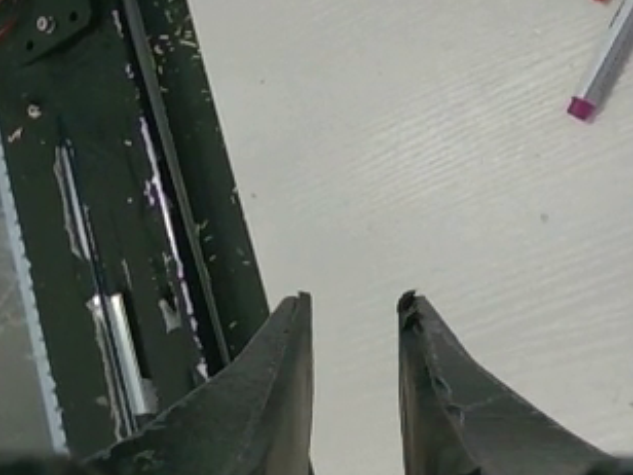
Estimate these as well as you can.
Question: The spot at pixel (259, 303) and the spot at pixel (233, 342): distance? (in cm) No need to be exact.
Answer: 3

Question: What's the distance to the spot at pixel (233, 342) from the camera position? (in cm) No need to be exact.
Answer: 44

Question: From the camera's point of view, is the spot at pixel (551, 432) or the spot at pixel (259, 303) farther away?
Answer: spot at pixel (259, 303)

Question: how far apart the spot at pixel (564, 198) and the spot at pixel (7, 212)
(in cm) No need to be exact.
Answer: 35

Question: I need to know: is the spot at pixel (537, 445) over 5 cm from the camera? (Y/N)
Answer: Y

Question: Tell me how far it is between the spot at pixel (537, 445) and the spot at pixel (21, 436). (in cm) No need to be exact.
Answer: 49

